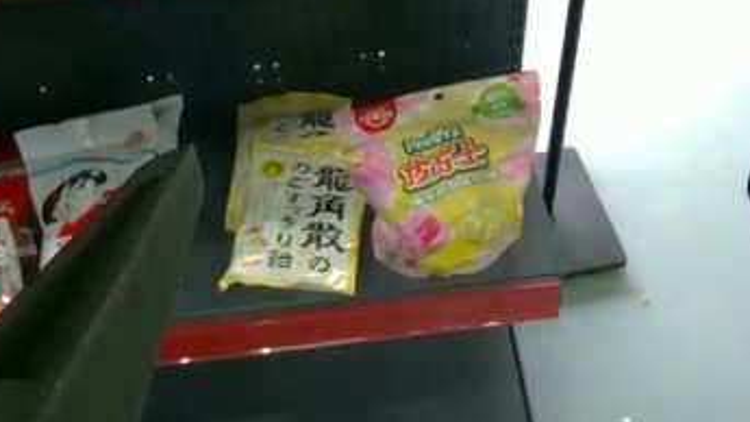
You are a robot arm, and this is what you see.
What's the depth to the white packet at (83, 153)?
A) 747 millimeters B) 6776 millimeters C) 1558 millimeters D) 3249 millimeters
A
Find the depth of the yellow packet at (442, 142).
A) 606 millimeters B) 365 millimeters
A
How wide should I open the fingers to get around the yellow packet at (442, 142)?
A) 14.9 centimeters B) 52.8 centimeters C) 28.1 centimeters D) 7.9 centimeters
A
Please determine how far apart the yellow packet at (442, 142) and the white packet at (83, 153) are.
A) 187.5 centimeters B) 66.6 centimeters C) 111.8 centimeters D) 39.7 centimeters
D
